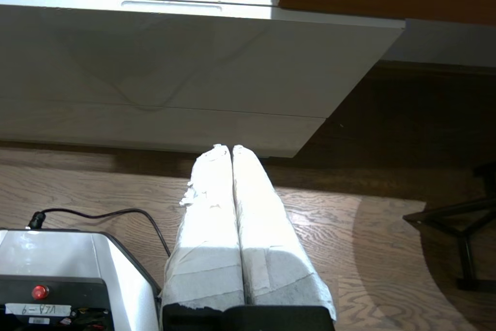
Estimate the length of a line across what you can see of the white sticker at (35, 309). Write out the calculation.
Real size ~ 12.7 cm
Opposite edges: (5, 308), (70, 311)
Size in pixels = sqrt((70 - 5)**2 + (311 - 308)**2) = 65 px
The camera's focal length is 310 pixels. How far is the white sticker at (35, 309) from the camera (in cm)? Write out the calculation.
Distance = focal length * real size / size in pixels = 310 * 12.7 / 65 = 60.6 cm
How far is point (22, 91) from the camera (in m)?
0.59
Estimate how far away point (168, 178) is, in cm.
92.7
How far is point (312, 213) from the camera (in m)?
0.89
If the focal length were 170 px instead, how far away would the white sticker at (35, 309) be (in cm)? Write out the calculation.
Distance = focal length * real size / size in pixels = 170 * 12.7 / 65 = 33.2 cm
